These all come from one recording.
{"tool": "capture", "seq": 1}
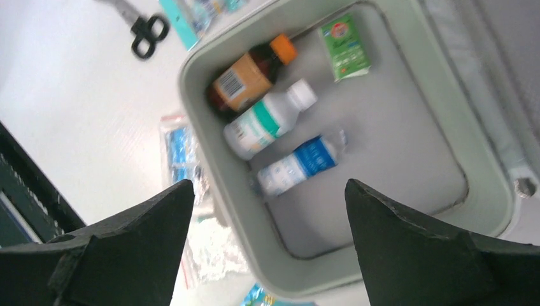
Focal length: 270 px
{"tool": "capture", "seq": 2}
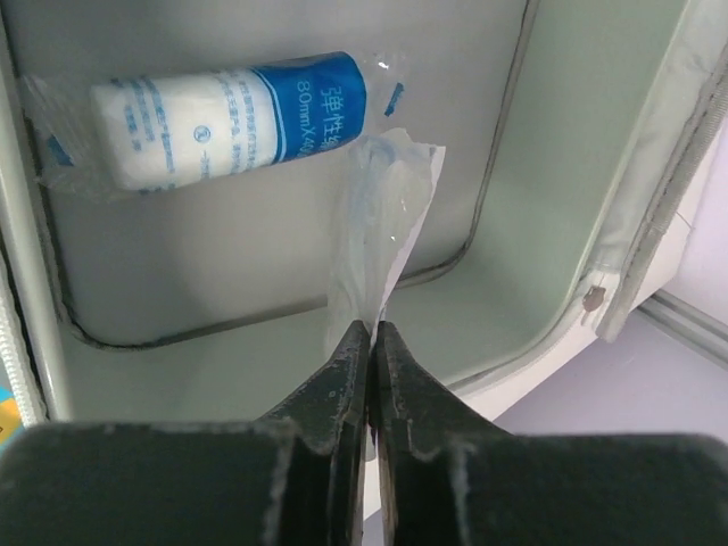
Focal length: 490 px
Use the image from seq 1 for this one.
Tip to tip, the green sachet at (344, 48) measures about 0.06m.
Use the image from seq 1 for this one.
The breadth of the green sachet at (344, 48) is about 0.03m.
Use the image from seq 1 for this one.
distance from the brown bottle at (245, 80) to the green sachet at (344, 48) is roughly 0.10m
